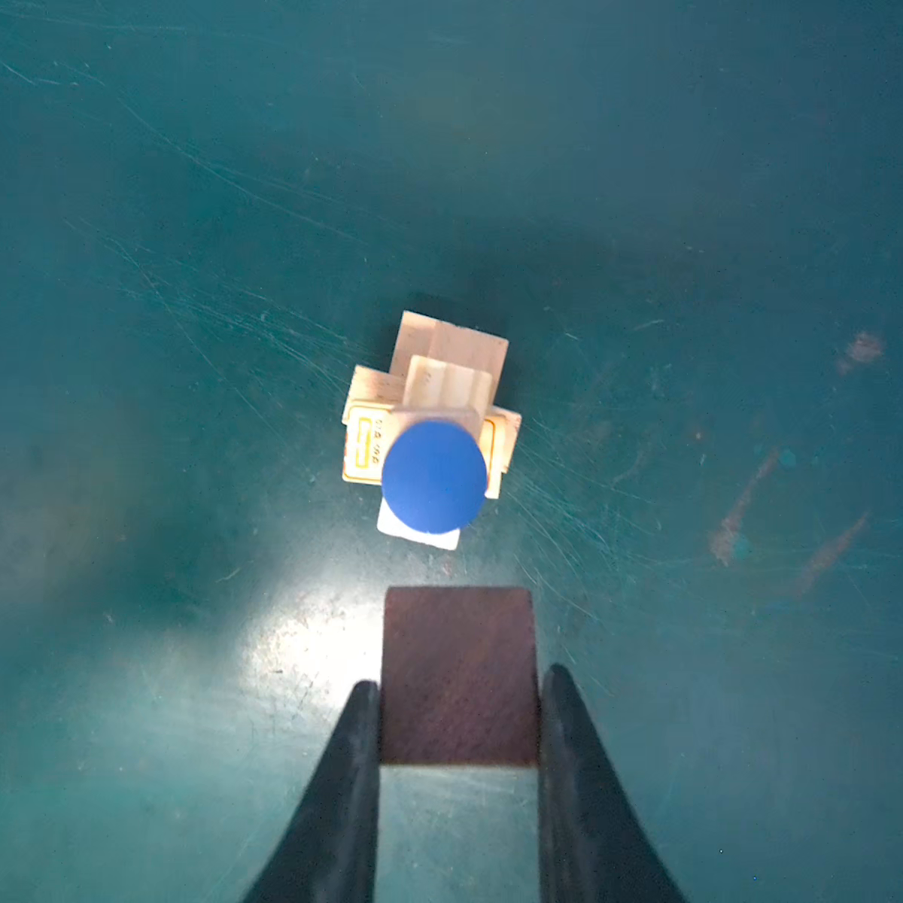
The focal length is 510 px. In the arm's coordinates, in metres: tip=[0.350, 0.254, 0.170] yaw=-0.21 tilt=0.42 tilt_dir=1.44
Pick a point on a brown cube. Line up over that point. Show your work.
Brown cube: at (460, 666)
Where the gripper would land: (425, 704)
Offset right in the image ≈ 0.006 m
Offset up in the image ≈ 0.009 m
Image right, in the arm's axes = (cos(yaw), sin(yaw)) = (cos(-0.21), sin(-0.21)) = (0.978, -0.208)
Image up, in the arm's axes = (-sin(yaw), cos(yaw)) = (0.208, 0.978)
Move = offset right × image right + offset up × image up = 0.006 × (0.978, -0.208) + 0.009 × (0.208, 0.978) = (0.008, 0.008) m
Goal = tip + move = (0.350, 0.254) + (0.008, 0.008) = (0.358, 0.262) m
Distance to move = √(0.008² + 0.008²) = 0.011 m
Lined up before moving (within 0.02 m)? 0.011 < 0.02, so yes
